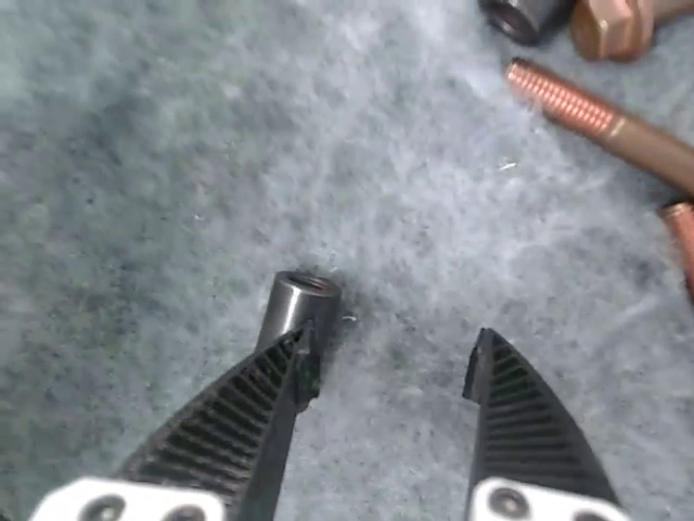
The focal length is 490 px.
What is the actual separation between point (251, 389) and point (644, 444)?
11.0 cm

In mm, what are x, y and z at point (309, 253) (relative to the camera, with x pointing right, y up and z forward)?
(-13, 2, 136)

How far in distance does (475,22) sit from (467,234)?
0.054 m

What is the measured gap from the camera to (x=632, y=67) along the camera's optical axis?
0.403ft

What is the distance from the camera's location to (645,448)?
136mm

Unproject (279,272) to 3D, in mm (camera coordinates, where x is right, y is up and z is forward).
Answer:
(-21, -3, 131)

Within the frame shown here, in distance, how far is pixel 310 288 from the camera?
0.126 m

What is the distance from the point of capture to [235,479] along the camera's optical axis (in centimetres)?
8.2

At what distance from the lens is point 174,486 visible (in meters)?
0.078

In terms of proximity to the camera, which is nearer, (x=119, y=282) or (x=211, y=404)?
(x=211, y=404)

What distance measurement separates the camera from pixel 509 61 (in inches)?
4.90

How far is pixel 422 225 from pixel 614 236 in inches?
1.97

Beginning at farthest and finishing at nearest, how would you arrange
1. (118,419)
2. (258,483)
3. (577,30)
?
(118,419) → (577,30) → (258,483)

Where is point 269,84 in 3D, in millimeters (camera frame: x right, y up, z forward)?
(-23, 47, 130)

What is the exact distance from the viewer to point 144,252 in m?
0.140

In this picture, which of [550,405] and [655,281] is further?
[655,281]

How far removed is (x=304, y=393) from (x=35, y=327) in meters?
0.088

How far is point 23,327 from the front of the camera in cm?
14.5

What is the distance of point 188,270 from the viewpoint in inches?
5.49

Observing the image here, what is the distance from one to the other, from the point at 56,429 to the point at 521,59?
0.170 m

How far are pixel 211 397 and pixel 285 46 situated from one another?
90mm

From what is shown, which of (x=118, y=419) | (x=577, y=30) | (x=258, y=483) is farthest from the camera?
(x=118, y=419)

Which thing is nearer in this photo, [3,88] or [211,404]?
[211,404]
